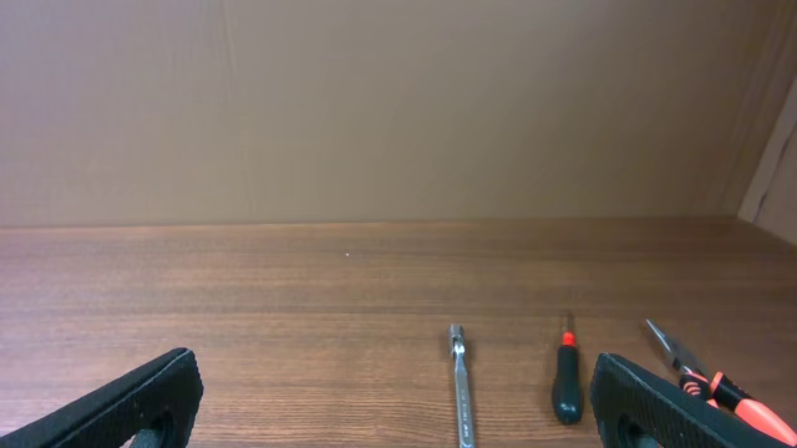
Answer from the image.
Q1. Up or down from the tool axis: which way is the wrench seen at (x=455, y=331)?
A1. In the gripper's own frame, the vertical direction toward the wrench seen at (x=455, y=331) is down.

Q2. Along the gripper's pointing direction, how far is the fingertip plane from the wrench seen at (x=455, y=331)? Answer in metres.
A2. 0.227 m along the approach axis.

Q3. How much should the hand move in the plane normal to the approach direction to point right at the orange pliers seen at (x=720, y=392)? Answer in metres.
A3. Move the gripper 0.252 m to the right and 0.178 m down.

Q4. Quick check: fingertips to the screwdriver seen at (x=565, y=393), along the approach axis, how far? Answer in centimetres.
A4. The screwdriver seen at (x=565, y=393) is 15.2 cm ahead.

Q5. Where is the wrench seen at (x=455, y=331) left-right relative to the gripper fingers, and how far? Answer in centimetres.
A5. Approximately 5.4 cm to the right.

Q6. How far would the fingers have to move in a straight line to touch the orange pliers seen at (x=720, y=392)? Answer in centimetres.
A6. My estimate: 34.6 cm.

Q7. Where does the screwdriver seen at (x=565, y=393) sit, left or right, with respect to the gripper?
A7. right

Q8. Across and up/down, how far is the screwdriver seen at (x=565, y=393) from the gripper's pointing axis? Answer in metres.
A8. The alignment correction needed for the screwdriver seen at (x=565, y=393) in the gripper's frame is 0.129 m to the right and 0.173 m down.

